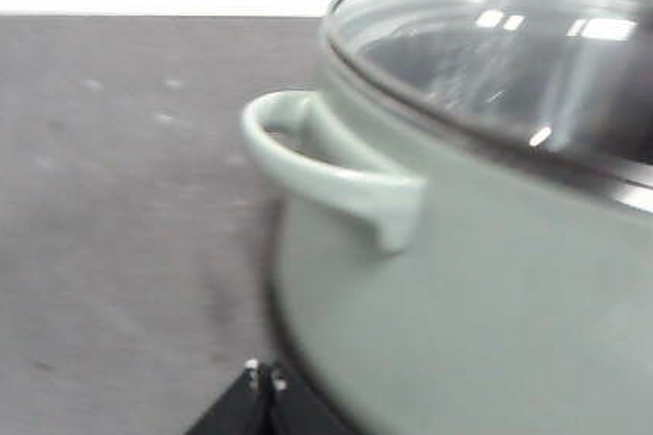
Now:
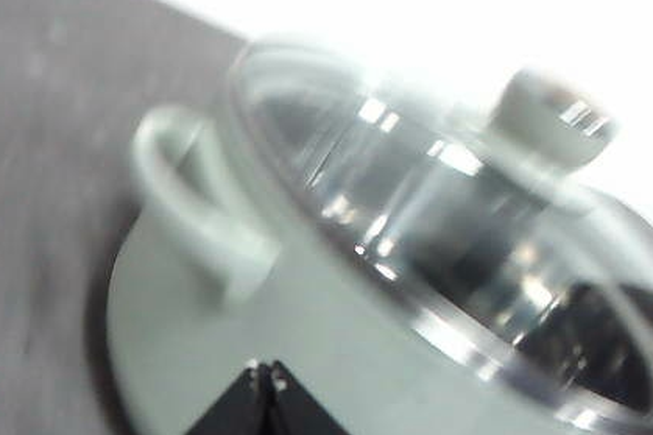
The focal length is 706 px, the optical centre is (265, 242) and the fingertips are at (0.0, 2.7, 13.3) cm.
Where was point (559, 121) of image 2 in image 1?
out of view
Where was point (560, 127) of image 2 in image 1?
out of view
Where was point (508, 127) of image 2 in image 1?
out of view
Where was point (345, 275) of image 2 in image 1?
[517, 172]
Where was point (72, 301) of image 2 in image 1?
[249, 303]
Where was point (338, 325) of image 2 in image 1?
[525, 228]
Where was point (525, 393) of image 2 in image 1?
out of view
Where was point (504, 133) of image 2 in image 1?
out of view
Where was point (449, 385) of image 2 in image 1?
out of view
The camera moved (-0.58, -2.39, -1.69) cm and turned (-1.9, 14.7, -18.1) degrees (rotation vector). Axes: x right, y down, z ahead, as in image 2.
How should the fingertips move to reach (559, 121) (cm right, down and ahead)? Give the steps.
Same point in image 1: out of view, so can't triangulate
Estimated depth ~ 26.3 cm
Right of the camera = (x - centre x) * depth / focal length = (559 - 265) * 26.3 / 706 = 11.0 cm
Down from the camera = (y - centre y) * depth / focal length = (121 - 242) * 26.3 / 706 = -4.5 cm
Offset = (right, down, depth) - fingertips = (11.0, -4.5, 26.3) - (0.0, 2.7, 13.3) = (11.0, -7.2, 13.0) cm
Would the fingertips close on that exact spot? no
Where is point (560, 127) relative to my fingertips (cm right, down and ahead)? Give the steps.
Same point in image 1: out of view, so can't triangulate
Estimated depth ~ 26.4 cm
Right of the camera = (x - centre x) * depth / focal length = (560 - 265) * 26.4 / 706 = 11.0 cm
Down from the camera = (y - centre y) * depth / focal length = (127 - 242) * 26.4 / 706 = -4.3 cm
Offset = (right, down, depth) - fingertips = (11.0, -4.3, 26.4) - (0.0, 2.7, 13.3) = (11.0, -7.0, 13.1) cm
Would the fingertips close on that exact spot? no
